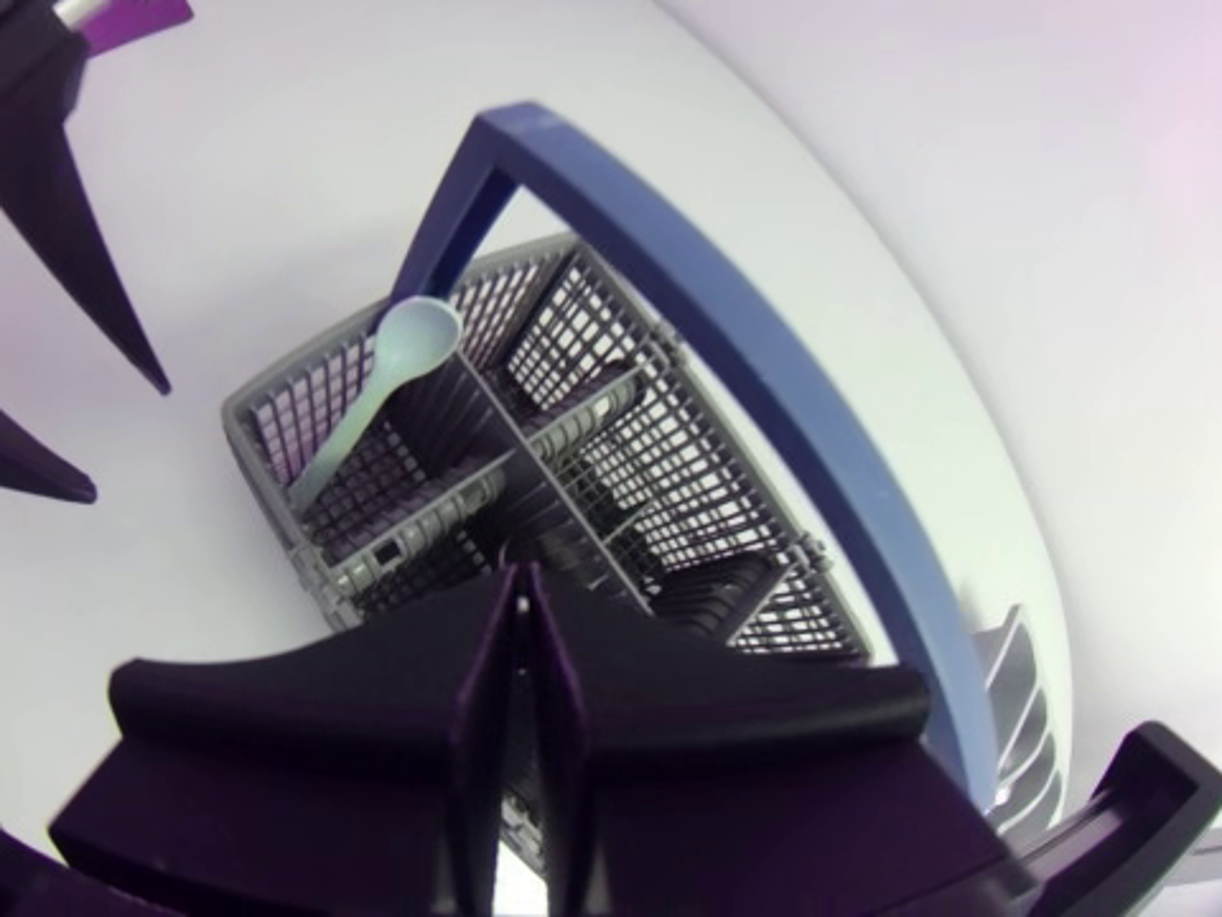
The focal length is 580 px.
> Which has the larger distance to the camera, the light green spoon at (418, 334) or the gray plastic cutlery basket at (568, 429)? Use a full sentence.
Comparing the gray plastic cutlery basket at (568, 429) and the light green spoon at (418, 334), the more distant object is the gray plastic cutlery basket.
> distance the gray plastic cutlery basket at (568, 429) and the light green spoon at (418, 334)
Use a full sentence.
Going straight from the gray plastic cutlery basket at (568, 429) to the light green spoon at (418, 334) covers 6.7cm.
